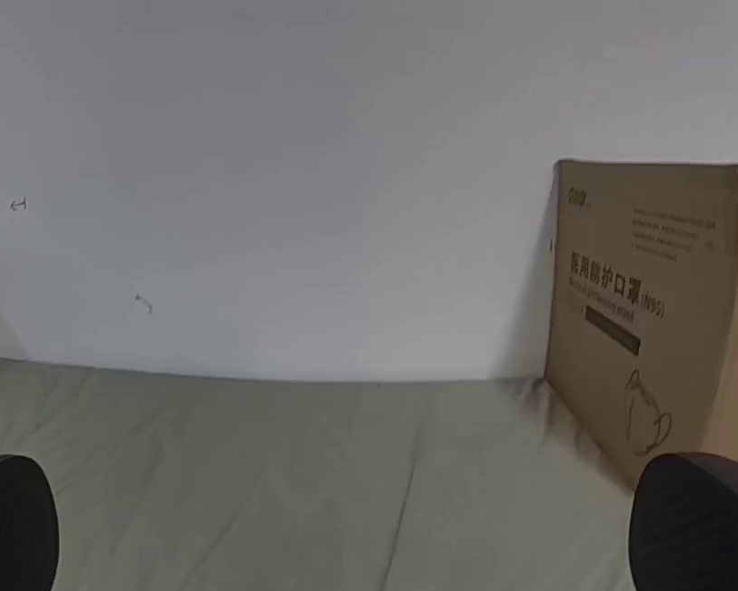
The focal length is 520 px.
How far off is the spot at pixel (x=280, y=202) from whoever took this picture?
41.9 inches
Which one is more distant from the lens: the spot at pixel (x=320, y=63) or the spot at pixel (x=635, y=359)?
the spot at pixel (x=320, y=63)
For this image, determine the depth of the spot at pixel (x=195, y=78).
38.9 inches
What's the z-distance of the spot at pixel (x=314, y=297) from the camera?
44.0 inches
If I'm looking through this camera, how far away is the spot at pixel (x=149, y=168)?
40.6 inches
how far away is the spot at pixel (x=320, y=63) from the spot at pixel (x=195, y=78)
10.7 inches
